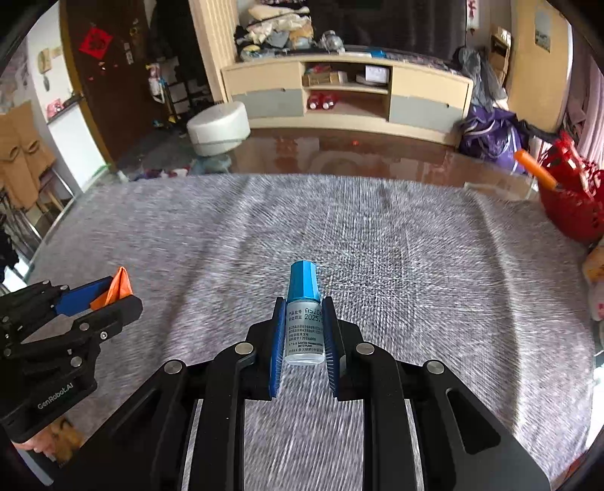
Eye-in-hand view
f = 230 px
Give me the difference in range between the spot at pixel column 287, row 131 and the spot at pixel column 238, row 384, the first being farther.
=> 125.8 cm.
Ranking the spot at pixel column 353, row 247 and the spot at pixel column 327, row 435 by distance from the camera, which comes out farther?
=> The spot at pixel column 353, row 247.
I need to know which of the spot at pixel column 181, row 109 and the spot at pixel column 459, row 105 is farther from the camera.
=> The spot at pixel column 181, row 109.
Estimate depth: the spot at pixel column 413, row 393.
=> 6.2 cm.
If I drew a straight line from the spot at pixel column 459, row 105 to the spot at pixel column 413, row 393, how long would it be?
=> 148.0 cm.
